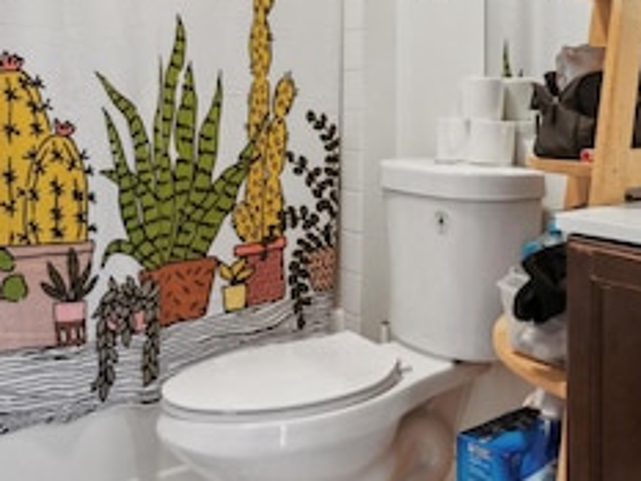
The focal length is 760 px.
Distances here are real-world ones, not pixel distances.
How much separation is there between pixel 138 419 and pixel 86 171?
607mm

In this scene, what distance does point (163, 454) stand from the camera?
2.01m

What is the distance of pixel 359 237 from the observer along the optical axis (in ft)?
6.88

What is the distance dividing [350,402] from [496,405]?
0.55 m

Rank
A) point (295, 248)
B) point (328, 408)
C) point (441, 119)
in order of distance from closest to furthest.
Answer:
point (328, 408)
point (441, 119)
point (295, 248)

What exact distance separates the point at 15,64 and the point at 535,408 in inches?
51.1

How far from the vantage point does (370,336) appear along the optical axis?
2.13 metres

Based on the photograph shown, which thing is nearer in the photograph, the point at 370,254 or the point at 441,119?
the point at 441,119

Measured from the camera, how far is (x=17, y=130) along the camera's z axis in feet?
5.59

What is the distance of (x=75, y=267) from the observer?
181 cm

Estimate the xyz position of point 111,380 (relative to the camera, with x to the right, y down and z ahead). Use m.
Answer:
(-0.46, 0.30, 1.89)

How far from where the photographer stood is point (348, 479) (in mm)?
1511

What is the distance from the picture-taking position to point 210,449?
1415mm

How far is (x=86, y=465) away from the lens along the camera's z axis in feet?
6.31

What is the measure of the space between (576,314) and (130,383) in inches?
48.2

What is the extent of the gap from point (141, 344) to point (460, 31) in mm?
1063

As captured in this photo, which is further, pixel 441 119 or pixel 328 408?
pixel 441 119

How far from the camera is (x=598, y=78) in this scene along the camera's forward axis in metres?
1.16

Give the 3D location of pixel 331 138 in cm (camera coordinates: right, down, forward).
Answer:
(4, -29, 208)

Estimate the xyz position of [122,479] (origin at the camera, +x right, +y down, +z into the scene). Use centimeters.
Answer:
(-44, 53, 197)

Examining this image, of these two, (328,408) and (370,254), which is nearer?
(328,408)

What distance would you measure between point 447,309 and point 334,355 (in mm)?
257

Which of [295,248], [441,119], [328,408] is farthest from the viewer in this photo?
[295,248]
